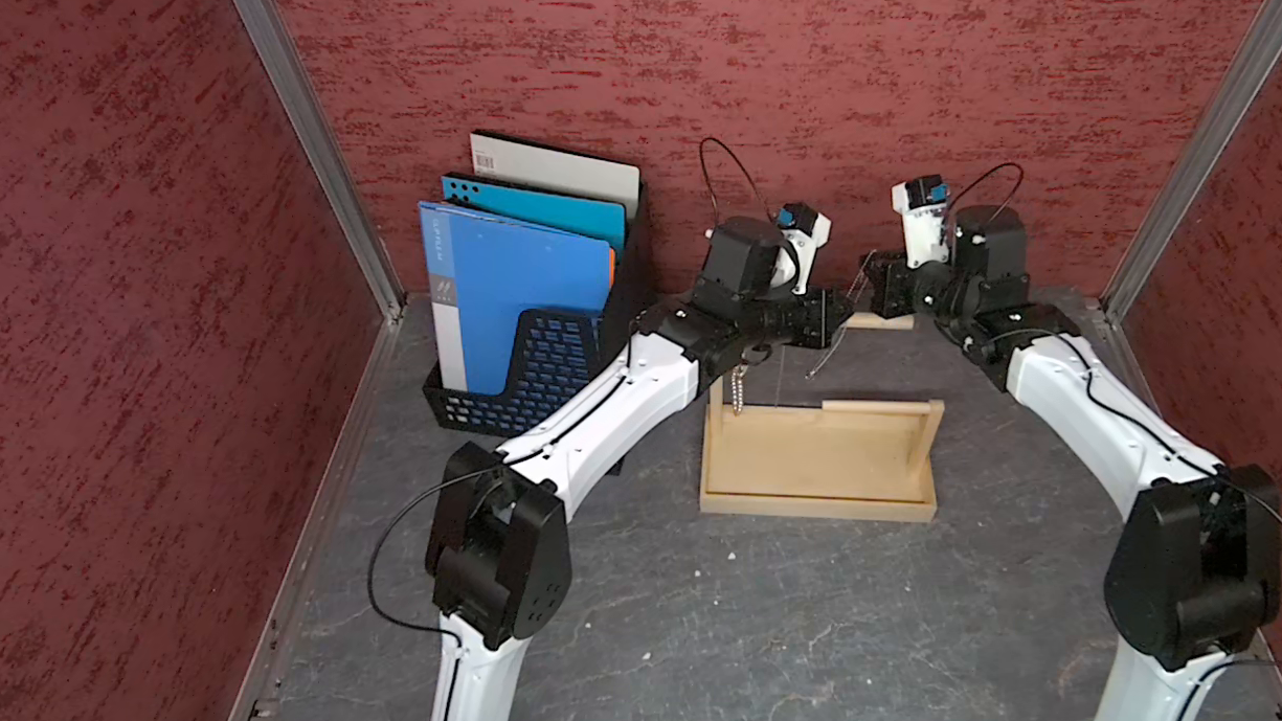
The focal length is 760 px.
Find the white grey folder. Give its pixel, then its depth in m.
(550, 171), 0.997 m
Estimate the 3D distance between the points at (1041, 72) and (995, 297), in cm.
43.1
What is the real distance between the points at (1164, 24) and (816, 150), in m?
0.440
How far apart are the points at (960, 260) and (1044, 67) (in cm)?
41.0
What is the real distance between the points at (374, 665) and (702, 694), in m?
0.376
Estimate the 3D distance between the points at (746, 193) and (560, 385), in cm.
40.3
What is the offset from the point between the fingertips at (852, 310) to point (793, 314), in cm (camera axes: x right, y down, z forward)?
-7.5, 1.2, -9.2
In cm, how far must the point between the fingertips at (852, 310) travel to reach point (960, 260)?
16.1
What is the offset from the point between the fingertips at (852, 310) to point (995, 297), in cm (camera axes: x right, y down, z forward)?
10.8, 0.0, -14.8
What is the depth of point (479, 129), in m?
1.020
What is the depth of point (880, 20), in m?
0.905
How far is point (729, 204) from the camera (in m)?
1.118
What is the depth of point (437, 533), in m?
0.550
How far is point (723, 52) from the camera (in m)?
0.937
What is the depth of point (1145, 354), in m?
1.202
